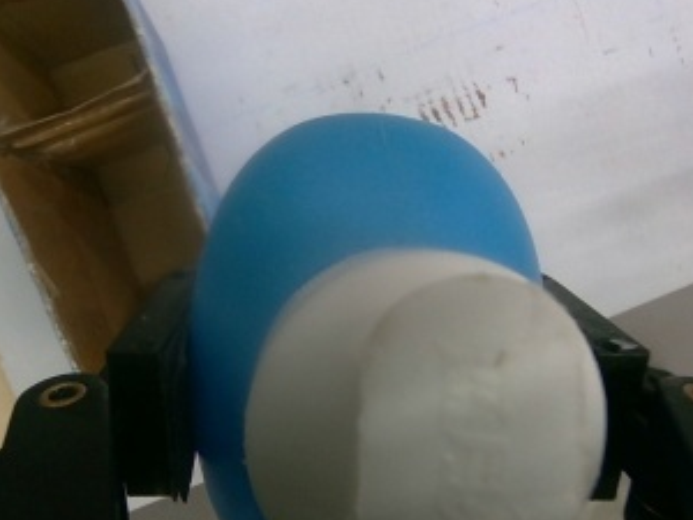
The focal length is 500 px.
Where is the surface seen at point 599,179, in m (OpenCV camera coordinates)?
(0.237, -0.076, 0.493)

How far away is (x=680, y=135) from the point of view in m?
0.503

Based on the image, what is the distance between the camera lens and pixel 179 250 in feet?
1.410

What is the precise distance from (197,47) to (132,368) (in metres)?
0.417

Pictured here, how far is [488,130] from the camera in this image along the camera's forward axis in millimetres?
471

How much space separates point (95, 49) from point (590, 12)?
442mm

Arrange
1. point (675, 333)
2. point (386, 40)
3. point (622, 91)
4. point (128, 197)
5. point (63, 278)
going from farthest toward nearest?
point (675, 333) > point (622, 91) > point (386, 40) > point (128, 197) > point (63, 278)

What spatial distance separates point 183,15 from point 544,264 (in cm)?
39.6

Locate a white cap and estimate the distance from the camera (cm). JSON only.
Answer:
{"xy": [433, 405], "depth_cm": 5.4}

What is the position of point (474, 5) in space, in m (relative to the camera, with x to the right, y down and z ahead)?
(0.114, -0.229, 0.461)

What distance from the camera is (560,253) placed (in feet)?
1.613

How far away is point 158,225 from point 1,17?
185 millimetres

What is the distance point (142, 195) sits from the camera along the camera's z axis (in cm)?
42.3

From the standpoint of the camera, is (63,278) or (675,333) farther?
(675,333)

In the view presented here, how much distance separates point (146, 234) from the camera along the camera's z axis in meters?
0.425

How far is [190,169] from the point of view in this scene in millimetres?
272

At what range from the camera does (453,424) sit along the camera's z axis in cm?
5.5

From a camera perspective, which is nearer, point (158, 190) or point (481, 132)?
point (158, 190)
